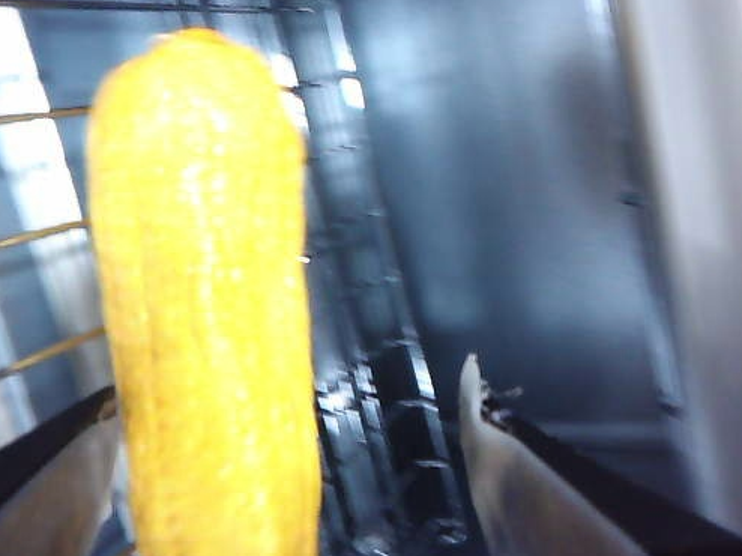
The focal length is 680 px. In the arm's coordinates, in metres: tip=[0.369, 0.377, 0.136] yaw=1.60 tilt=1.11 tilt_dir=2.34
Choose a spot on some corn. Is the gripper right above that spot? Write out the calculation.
Corn: at (202, 293)
Going straight down, the gripper lands at: (290, 405)
Error right in the image ≈ -0.021 m
Error up in the image ≈ 0.019 m
Image right, in the arm's axes = (cos(yaw), sin(yaw)) = (cos(1.60), sin(1.60)) = (-0.029, 1.000)
Image up, in the arm's axes = (-sin(yaw), cos(yaw)) = (-1.000, -0.029)
Move = error right × image right + error up × image up = -0.021 × (-0.029, 1.000) + 0.019 × (-1.000, -0.029) = (-0.018, -0.022) m
Goal = tip + move = (0.369, 0.377) + (-0.018, -0.022) = (0.351, 0.355) m
Length of the move = √((-0.018)² + (-0.022)²) = 0.028 m
Lined up (within 0.02 m)? 0.028 ≥ 0.02, so no
